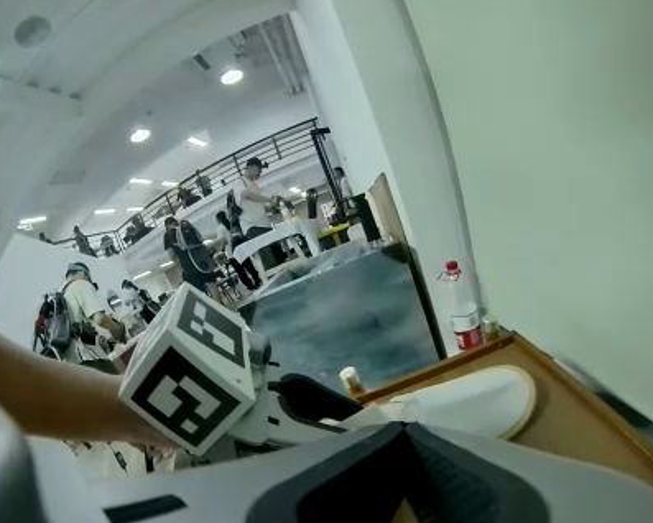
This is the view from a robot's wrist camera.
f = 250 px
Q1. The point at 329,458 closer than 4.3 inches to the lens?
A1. yes

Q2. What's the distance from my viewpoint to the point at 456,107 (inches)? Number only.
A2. 19.3

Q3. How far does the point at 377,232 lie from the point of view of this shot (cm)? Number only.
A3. 90.2

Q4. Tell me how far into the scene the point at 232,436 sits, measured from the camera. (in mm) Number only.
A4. 144

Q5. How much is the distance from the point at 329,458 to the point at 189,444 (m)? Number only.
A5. 0.132

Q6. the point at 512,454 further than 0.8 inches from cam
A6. yes

